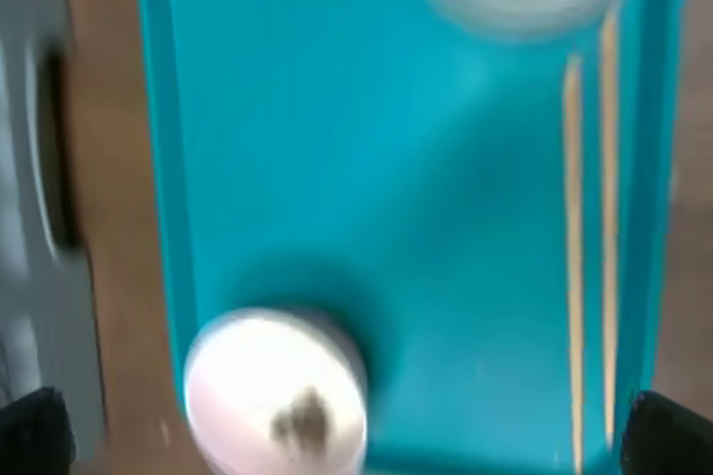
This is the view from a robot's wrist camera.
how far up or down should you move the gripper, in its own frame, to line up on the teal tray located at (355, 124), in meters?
Move 0.03 meters down.
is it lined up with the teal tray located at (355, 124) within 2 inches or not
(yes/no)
Yes
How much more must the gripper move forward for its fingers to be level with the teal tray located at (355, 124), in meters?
It's 0.27 meters.
